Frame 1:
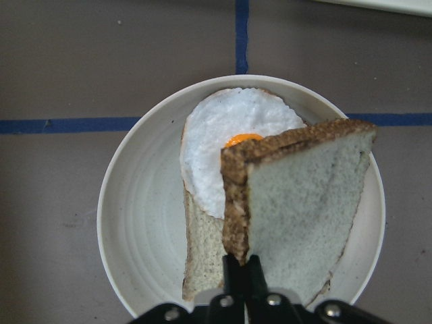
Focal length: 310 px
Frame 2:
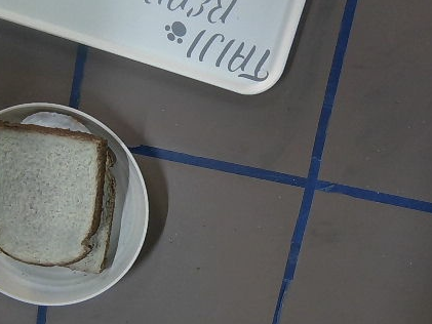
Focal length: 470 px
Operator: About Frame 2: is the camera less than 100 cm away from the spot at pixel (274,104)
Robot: Yes
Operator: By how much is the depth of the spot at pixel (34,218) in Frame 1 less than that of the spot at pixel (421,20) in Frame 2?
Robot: 22.7 cm
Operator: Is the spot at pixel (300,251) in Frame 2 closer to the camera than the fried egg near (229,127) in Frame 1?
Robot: No
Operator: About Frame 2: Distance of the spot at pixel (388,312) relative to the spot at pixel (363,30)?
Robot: 28.7 cm
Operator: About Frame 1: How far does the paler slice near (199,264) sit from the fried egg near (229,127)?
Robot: 9.8 cm
